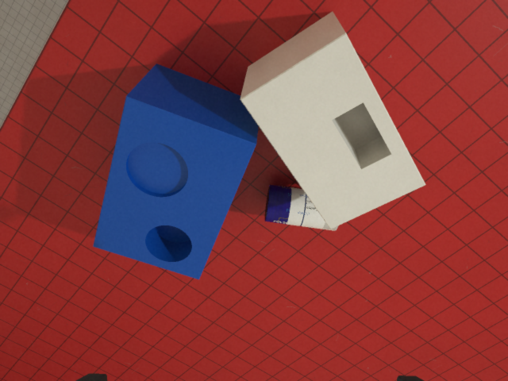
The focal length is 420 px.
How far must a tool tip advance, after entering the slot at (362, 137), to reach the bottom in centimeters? 2.3
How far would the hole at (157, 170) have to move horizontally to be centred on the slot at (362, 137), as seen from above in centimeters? 11.1
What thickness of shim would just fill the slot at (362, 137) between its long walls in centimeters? 1.7
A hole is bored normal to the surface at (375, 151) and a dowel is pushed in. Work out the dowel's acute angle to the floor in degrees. 0
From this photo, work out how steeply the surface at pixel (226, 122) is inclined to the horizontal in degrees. 90
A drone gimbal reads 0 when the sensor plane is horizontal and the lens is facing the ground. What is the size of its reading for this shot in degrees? 32
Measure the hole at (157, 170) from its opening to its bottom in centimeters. 0.3
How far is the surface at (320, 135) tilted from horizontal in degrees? 0
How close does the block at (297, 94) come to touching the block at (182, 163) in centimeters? 0.6
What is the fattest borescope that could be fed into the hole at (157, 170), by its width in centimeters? 3.4
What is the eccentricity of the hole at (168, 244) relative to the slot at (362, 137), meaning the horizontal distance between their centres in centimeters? 13.1
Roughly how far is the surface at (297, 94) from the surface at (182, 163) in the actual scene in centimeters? 7.3
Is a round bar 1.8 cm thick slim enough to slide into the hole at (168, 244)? Yes
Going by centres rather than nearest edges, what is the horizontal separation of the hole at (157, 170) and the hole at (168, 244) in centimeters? 5.2
